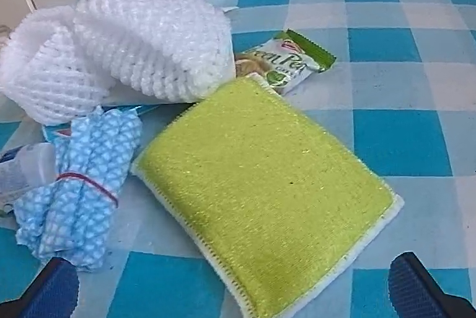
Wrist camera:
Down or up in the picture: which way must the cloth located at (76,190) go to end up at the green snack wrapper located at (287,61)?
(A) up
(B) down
(A)
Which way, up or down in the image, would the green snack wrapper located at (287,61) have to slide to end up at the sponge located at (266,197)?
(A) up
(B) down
(B)
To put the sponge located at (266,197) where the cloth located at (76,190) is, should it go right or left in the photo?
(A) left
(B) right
(A)
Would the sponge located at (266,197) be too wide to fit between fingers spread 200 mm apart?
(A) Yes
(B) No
(B)
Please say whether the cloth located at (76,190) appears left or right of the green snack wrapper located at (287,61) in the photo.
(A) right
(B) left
(B)
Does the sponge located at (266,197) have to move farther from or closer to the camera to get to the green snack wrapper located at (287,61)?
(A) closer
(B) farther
(B)
